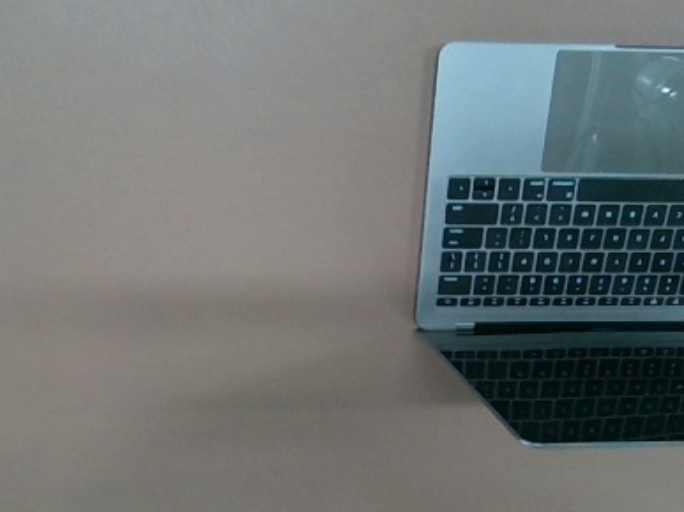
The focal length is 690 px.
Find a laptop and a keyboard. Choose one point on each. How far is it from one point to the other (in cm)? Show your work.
Laptop: at (615, 193), depth ≈ 51.5 cm
Keyboard: at (525, 240), depth ≈ 52.3 cm
Gap in the image plane ≈ 7.5 cm
Depth gap = 52.3 - 51.5 = 0.8 cm
Distance = √(gap in the image plane² + depth gap²) = √(7.5² + 0.8²) = 7.5 cm
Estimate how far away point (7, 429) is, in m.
0.55
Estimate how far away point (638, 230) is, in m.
0.53
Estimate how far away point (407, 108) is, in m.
0.49
